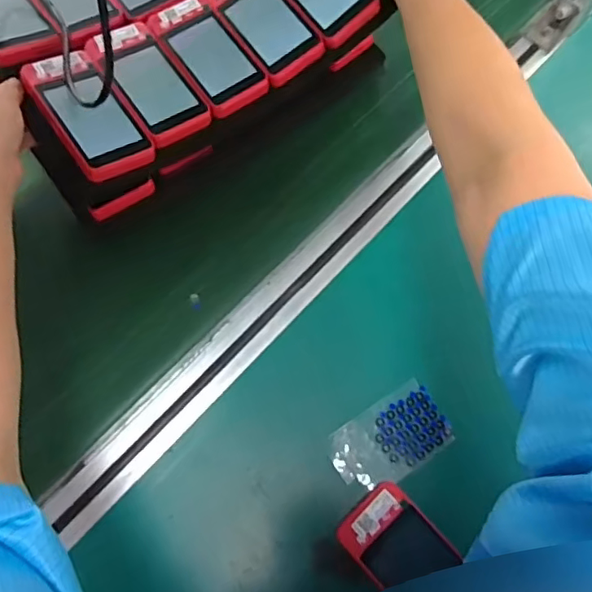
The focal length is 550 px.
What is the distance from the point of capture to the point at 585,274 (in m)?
0.28

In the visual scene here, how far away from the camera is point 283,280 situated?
52.0cm

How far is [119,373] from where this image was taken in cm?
48.9

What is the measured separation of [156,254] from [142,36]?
0.20m

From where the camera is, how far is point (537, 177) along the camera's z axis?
333 mm

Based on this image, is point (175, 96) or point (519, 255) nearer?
point (519, 255)

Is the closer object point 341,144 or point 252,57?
point 252,57

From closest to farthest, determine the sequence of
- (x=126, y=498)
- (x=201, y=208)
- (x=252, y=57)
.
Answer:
(x=126, y=498) → (x=252, y=57) → (x=201, y=208)

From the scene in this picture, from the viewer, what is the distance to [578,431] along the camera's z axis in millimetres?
240

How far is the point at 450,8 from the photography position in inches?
16.29

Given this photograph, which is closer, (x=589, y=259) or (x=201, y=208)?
(x=589, y=259)

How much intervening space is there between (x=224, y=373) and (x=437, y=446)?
0.639 ft

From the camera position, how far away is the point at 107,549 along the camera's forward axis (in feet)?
1.37

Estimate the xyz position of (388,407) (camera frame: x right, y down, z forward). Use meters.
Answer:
(0.079, 0.096, 0.471)

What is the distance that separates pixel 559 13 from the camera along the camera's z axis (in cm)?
61.3

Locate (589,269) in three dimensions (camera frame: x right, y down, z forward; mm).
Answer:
(151, -14, 281)

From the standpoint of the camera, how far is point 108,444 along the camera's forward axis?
45.5 centimetres

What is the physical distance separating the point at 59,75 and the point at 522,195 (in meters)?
0.39

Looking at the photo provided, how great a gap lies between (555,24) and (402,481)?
0.54 metres

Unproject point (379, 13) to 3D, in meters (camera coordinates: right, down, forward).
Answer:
(0.077, -0.260, 0.507)

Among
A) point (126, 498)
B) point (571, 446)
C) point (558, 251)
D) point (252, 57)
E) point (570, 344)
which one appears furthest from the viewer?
point (252, 57)

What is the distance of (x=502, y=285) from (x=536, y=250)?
2.6 cm

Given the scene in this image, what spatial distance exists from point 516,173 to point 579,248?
0.07 m
